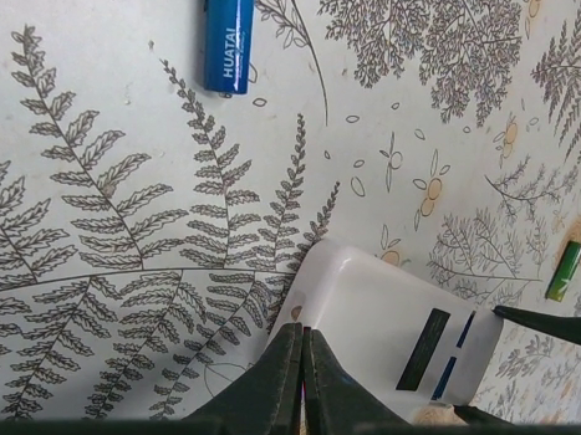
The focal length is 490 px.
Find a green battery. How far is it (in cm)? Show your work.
Position in the image: (571, 256)
Edges: (552, 300), (578, 242)
Size in the image = √((578 - 552)² + (300 - 242)²) = 64 px
Physical size ≈ 4.3 cm
Distance = focal length × physical size / size in the image = 490 × 4.3 / 64 = 32.9 cm
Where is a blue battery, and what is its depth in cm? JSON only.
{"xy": [220, 51], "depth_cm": 10.8}
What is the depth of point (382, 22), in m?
0.149
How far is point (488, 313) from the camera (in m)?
0.229
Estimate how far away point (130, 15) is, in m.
0.100
